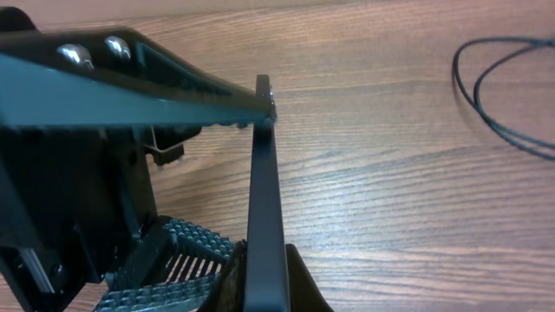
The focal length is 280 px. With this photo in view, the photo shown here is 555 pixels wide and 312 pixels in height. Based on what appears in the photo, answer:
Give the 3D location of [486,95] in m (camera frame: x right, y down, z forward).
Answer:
(0.278, -0.078, 0.367)

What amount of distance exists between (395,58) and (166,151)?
352 millimetres

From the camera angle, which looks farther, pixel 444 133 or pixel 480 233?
pixel 444 133

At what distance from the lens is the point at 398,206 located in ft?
1.073

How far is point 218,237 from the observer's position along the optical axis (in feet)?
0.505

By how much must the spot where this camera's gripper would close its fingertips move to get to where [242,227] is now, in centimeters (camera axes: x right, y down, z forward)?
(-3.8, 5.1, 23.9)

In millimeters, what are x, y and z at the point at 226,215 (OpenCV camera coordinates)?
(-58, 73, 341)

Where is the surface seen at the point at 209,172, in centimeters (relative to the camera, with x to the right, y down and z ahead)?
(-8.4, 2.3, 36.3)

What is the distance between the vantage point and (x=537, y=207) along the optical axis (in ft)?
1.028

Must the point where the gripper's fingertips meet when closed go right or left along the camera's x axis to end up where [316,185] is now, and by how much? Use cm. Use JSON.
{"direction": "right", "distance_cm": 5.0}

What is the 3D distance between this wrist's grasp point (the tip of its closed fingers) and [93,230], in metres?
0.083

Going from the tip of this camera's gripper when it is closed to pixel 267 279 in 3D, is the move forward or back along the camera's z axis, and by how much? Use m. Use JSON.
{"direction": "back", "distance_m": 0.030}

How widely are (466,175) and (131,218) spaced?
0.357 metres

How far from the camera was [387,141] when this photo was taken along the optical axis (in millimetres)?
357

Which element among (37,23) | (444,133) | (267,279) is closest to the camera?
(267,279)

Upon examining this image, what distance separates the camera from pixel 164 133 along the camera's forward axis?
7.08 inches

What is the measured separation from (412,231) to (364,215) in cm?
5.5

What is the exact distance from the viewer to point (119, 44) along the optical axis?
0.103 metres

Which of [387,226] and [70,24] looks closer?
[387,226]

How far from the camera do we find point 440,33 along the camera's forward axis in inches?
16.10

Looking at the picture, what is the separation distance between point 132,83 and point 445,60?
17.06 inches

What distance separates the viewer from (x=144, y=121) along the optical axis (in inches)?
3.24

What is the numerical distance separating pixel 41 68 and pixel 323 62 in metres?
0.378

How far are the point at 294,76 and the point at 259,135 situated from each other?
1.047 feet

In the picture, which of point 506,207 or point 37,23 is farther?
point 37,23

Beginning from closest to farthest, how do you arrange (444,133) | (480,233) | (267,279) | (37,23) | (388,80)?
(267,279) < (480,233) < (444,133) < (388,80) < (37,23)

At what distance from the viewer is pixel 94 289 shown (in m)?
0.323
